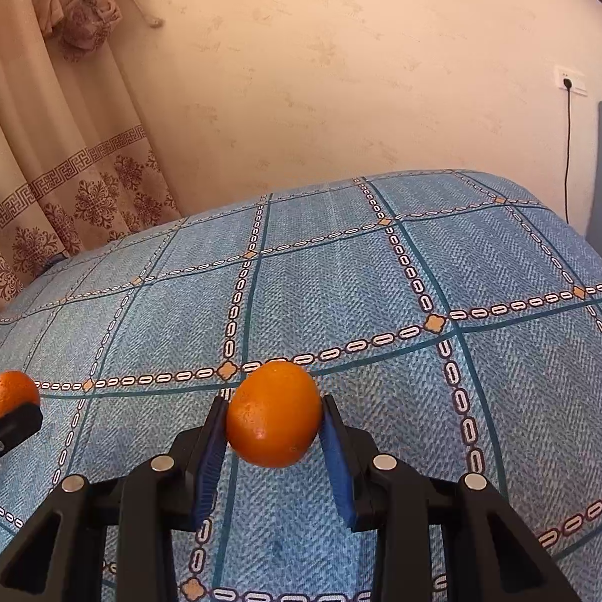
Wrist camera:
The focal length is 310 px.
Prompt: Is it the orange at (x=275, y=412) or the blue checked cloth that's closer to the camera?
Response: the orange

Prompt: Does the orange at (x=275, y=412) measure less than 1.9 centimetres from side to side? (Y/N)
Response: N

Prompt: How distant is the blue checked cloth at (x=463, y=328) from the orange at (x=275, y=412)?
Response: 11.9 centimetres

